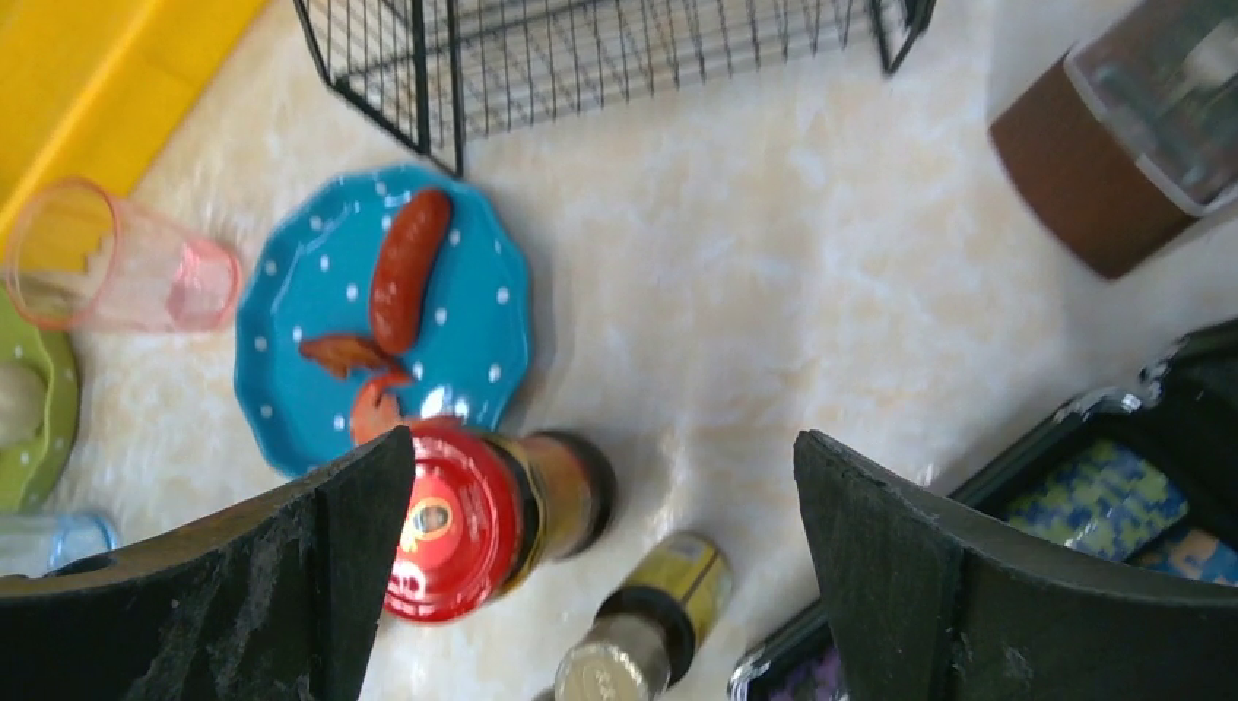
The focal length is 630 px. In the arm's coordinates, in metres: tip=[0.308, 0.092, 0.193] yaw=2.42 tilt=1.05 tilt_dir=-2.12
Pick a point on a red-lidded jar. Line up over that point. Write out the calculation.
Red-lidded jar: at (513, 495)
Going straight down, the gripper lands at: (707, 449)
Gap right in the image ≈ -0.048 m
Gap up in the image ≈ -0.017 m
Image right, in the arm's axes = (cos(yaw), sin(yaw)) = (cos(2.42), sin(2.42)) = (-0.751, 0.661)
Image up, in the arm's axes = (-sin(yaw), cos(yaw)) = (-0.661, -0.751)
Move = gap right · image right + gap up · image up = -0.048 · (-0.751, 0.661) + (-0.017) · (-0.661, -0.751) = (0.047, -0.019) m
New position = tip + move = (0.308, 0.092) + (0.047, -0.019) = (0.355, 0.073) m
Length of the move = √(0.047² + (-0.019)²) = 0.051 m
Already lined up (within 0.02 m)? 0.051 ≥ 0.02, so no
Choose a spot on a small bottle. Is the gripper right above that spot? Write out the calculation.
Small bottle: at (629, 660)
Going straight down, the gripper lands at: (707, 449)
Gap right in the image ≈ -0.002 m
Gap up in the image ≈ -0.059 m
Image right, in the arm's axes = (cos(yaw), sin(yaw)) = (cos(2.42), sin(2.42)) = (-0.751, 0.661)
Image up, in the arm's axes = (-sin(yaw), cos(yaw)) = (-0.661, -0.751)
Move = gap right · image right + gap up · image up = -0.002 · (-0.751, 0.661) + (-0.059) · (-0.661, -0.751) = (0.041, 0.043) m
New position = tip + move = (0.308, 0.092) + (0.041, 0.043) = (0.349, 0.135) m
Length of the move = √(0.041² + 0.043²) = 0.059 m
Lined up (within 0.02 m)? 0.059 ≥ 0.02, so no
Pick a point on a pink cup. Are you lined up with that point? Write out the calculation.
Pink cup: at (70, 284)
Going straight down, the gripper lands at: (707, 449)
Gap right in the image ≈ -0.371 m
Gap up in the image ≈ 0.096 m
Image right, in the arm's axes = (cos(yaw), sin(yaw)) = (cos(2.42), sin(2.42)) = (-0.751, 0.661)
Image up, in the arm's axes = (-sin(yaw), cos(yaw)) = (-0.661, -0.751)
Move = gap right · image right + gap up · image up = -0.371 · (-0.751, 0.661) + 0.096 · (-0.661, -0.751) = (0.215, -0.317) m
New position = tip + move = (0.308, 0.092) + (0.215, -0.317) = (0.523, -0.225) m
Length of the move = √(0.215² + (-0.317)²) = 0.383 m
Lined up (within 0.02 m)? 0.383 ≥ 0.02, so no
